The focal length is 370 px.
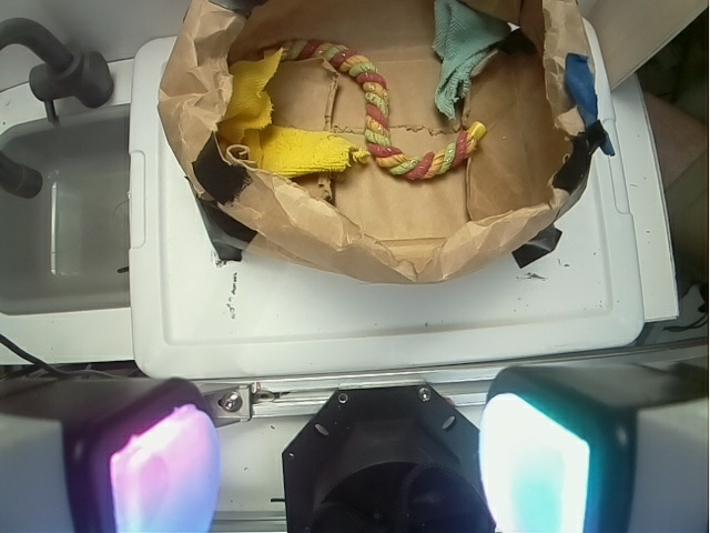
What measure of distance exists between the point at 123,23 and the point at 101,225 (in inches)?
7.61

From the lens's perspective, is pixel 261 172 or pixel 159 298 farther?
pixel 159 298

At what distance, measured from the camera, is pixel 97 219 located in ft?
1.22

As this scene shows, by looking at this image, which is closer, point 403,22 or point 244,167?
point 244,167

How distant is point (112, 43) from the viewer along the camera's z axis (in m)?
0.31

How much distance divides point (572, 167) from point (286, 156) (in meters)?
0.19

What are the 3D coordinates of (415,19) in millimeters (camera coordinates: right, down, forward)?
(63, -203, 283)

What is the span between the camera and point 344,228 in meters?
0.16

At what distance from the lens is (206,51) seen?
19.5cm

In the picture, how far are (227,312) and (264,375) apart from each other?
5.6 cm

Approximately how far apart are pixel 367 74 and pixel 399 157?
0.07 meters

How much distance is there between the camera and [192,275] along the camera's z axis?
0.29 m

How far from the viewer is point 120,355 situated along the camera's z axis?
29.8 cm

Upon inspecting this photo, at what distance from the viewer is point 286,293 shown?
0.28m

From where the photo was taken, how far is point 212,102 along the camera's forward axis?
19.3 centimetres

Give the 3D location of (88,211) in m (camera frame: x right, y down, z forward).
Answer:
(-0.262, -0.064, 0.371)

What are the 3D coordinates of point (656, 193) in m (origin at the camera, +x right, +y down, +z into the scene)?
(0.267, -0.066, 0.284)

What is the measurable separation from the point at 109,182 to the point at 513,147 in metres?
0.39

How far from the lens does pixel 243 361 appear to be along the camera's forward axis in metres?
0.28

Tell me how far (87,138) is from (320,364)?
1.036ft

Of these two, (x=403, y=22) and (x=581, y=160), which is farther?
(x=403, y=22)
